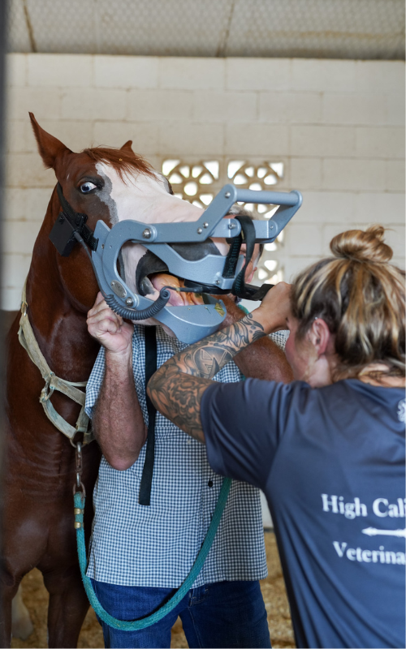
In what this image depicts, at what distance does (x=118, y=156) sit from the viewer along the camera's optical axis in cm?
139

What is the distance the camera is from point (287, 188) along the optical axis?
12.5 ft

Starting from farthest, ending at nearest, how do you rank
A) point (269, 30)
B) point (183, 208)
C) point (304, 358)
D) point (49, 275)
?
point (269, 30) → point (49, 275) → point (183, 208) → point (304, 358)

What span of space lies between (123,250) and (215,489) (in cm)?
58

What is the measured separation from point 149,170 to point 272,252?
2.54 meters

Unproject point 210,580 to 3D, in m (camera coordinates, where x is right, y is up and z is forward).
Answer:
(0.02, -0.57, 1.25)

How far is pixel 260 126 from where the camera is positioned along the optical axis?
3.76 m

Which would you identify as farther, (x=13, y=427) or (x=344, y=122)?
(x=344, y=122)

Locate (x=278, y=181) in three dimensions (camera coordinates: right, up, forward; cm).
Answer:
(51, 97, 380)

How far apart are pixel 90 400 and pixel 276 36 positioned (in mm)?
3118

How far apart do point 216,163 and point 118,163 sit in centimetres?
251

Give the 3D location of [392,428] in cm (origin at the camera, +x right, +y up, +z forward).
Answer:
(26, -15, 78)

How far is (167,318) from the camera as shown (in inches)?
43.9

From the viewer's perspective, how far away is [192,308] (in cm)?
114

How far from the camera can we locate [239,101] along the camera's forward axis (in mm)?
3730

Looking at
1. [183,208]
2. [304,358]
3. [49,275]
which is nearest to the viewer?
[304,358]

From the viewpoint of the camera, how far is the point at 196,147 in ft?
12.2

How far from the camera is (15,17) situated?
3.38 metres

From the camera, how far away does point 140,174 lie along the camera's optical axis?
136 cm

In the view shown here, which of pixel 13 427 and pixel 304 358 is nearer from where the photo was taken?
pixel 304 358

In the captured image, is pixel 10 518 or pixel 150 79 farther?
pixel 150 79

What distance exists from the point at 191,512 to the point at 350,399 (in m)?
0.60

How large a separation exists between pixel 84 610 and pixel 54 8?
322 centimetres
